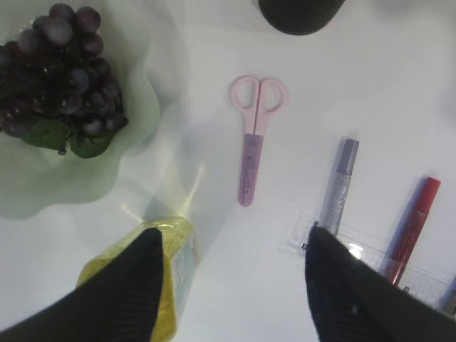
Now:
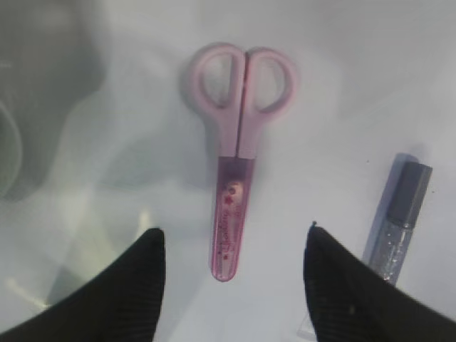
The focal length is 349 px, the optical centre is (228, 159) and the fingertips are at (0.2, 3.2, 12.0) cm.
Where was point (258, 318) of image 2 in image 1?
[264, 231]
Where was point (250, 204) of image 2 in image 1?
[261, 160]
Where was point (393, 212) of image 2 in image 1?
[341, 168]
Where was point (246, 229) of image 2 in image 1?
[258, 175]
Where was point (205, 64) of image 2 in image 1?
[238, 85]
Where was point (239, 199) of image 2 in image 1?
[254, 157]
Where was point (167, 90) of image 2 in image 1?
[217, 98]
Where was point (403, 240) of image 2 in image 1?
[346, 181]
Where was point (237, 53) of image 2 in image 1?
[255, 80]
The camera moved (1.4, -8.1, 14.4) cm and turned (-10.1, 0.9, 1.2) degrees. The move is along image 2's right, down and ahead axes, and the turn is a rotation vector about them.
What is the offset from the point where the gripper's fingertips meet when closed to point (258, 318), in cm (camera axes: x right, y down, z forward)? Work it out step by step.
Match in image 1: (264, 231)
Lens distortion: small
With the camera's turn undone = (264, 231) rotated by (10.1, -0.9, -1.2) degrees = (259, 168)
Disparity in y = 168 - 318 = -150 px
Pixels from centre = 168 - 159 = 9 px
Depth = (focal length * move down - pixels from centre * move ahead) / disparity = (349 * (-8.1) - 9 * 14.4) / (-150) = (-2826.9 - 129.6) / (-150) = -2956.5 / (-150) = 19.7 cm
Right of the camera = (x - centre x) * depth / focal length = (258 - 228) * 19.7 / 349 = 1.7 cm
Down from the camera = (y - centre y) * depth / focal length = (318 - 159) * 19.7 / 349 = 9.0 cm
From the fingertips = (right, down, depth) - fingertips = (1.7, 9.0, 19.7) - (0.2, 3.2, 12.0) = (1.5, 5.8, 7.7) cm
Would closing now pinch that exact spot? no
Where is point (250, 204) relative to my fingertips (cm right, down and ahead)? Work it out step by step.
Match in image 1: (261, 160)
Lens distortion: small
With the camera's turn undone = (261, 160) rotated by (10.1, -0.9, -1.2) degrees = (255, 97)
Disparity in y = 97 - 204 = -107 px
Pixels from centre = 97 - 159 = -62 px
Depth = (focal length * move down - pixels from centre * move ahead) / disparity = (349 * (-8.1) - (-62) * 14.4) / (-107) = (-2826.9 - (-892.8)) / (-107) = -1934.1 / (-107) = 18.1 cm
Right of the camera = (x - centre x) * depth / focal length = (250 - 228) * 18.1 / 349 = 1.1 cm
Down from the camera = (y - centre y) * depth / focal length = (204 - 159) * 18.1 / 349 = 2.3 cm
From the fingertips = (right, down, depth) - fingertips = (1.1, 2.3, 18.1) - (0.2, 3.2, 12.0) = (0.9, -0.9, 6.1) cm
Would closing now pinch that exact spot? no
